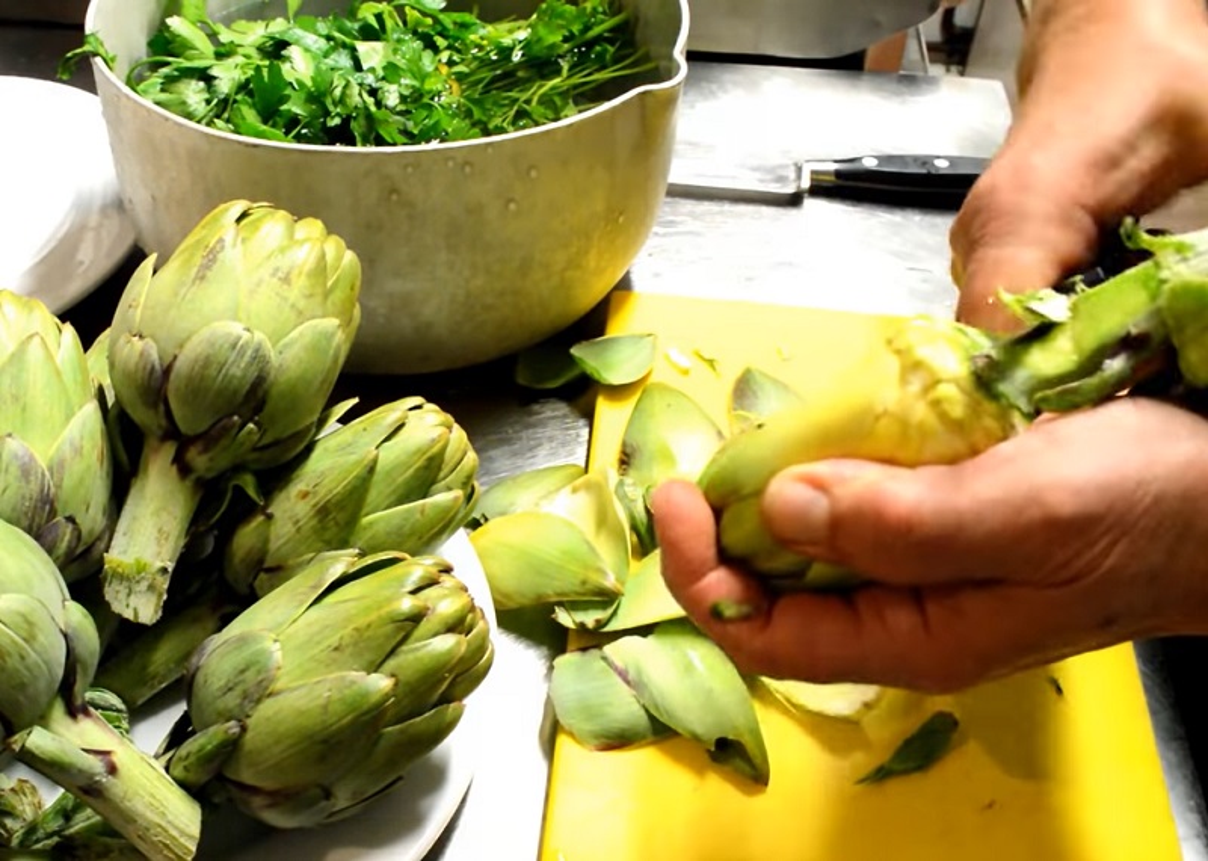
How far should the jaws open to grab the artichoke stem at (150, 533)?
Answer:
Measured across, the artichoke stem at (150, 533) comes to 1 inch.
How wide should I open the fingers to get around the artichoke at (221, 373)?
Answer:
Measured across, the artichoke at (221, 373) comes to 3 inches.
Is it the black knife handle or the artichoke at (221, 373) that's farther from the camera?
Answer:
In terms of distance to the camera, between the black knife handle and the artichoke at (221, 373) the larger belongs to the black knife handle.
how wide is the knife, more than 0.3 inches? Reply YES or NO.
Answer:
YES
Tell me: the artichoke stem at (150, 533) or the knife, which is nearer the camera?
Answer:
From the camera's viewpoint, the closer of the artichoke stem at (150, 533) and the knife is the artichoke stem.
